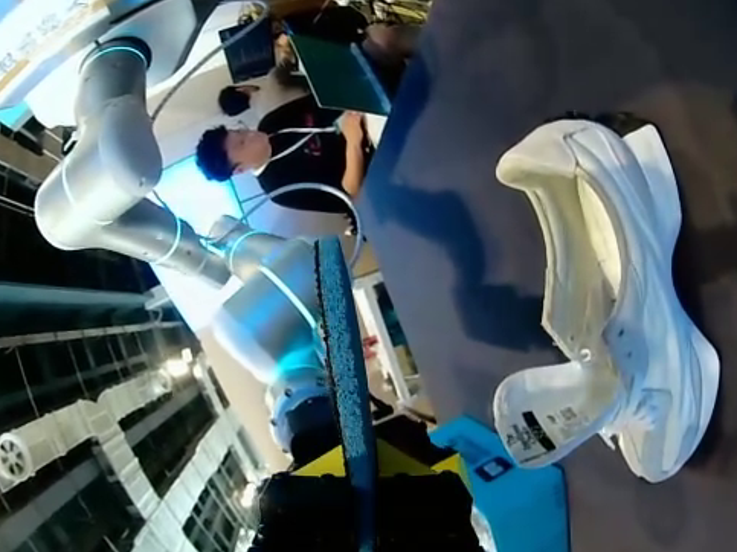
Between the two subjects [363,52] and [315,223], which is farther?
[315,223]

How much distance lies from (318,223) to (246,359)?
6.416 ft

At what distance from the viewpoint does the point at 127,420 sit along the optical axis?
341.5cm

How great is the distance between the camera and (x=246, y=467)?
563.7 cm

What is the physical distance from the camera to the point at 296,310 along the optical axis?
0.35 meters

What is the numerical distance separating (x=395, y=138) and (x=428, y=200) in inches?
5.50

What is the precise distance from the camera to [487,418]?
0.58 m

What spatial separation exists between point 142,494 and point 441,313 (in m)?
4.79

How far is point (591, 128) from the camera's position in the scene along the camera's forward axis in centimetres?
14.6

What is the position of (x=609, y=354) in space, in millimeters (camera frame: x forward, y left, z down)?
(130, -126, 36)

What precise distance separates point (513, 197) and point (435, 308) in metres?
0.39

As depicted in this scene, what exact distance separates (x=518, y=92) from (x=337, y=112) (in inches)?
44.41

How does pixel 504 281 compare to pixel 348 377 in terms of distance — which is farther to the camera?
pixel 504 281

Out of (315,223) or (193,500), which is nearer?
(315,223)

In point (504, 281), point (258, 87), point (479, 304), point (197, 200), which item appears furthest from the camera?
point (258, 87)

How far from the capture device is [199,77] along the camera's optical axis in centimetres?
219.0

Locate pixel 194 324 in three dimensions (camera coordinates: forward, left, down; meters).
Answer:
(1.893, 1.148, 0.288)

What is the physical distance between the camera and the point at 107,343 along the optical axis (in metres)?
3.88

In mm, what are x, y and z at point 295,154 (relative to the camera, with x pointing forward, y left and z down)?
(1235, 294, -502)

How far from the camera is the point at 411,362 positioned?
6.527 feet

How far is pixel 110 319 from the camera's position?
4.24 meters

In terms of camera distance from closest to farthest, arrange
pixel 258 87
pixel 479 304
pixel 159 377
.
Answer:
1. pixel 479 304
2. pixel 258 87
3. pixel 159 377

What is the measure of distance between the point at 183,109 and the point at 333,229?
1661mm
